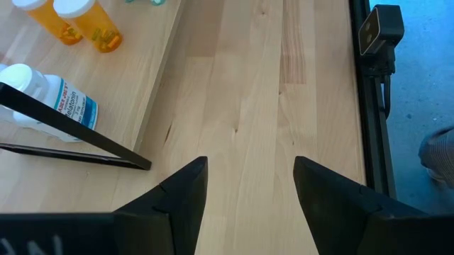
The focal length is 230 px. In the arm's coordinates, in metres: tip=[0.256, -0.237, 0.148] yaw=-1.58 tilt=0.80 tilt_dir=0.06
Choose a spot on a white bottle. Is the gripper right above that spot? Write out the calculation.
White bottle: at (46, 87)
Spot straight below the gripper: (249, 209)
Offset right in the picture ≈ -0.177 m
Offset up in the picture ≈ 0.093 m
Picture right, in the arm's axes = (cos(yaw), sin(yaw)) = (cos(-1.58), sin(-1.58)) = (-0.009, -1.000)
Picture up, in the arm's axes = (-sin(yaw), cos(yaw)) = (1.000, -0.009)
Move = offset right × picture right + offset up × picture up = -0.177 × (-0.009, -1.000) + 0.093 × (1.000, -0.009) = (0.095, 0.176) m
Goal = tip + move = (0.256, -0.237) + (0.095, 0.176) = (0.351, -0.061) m
Distance to move = √(0.095² + 0.176²) = 0.200 m
Lined up (within 0.02 m)? 0.200 ≥ 0.02, so no
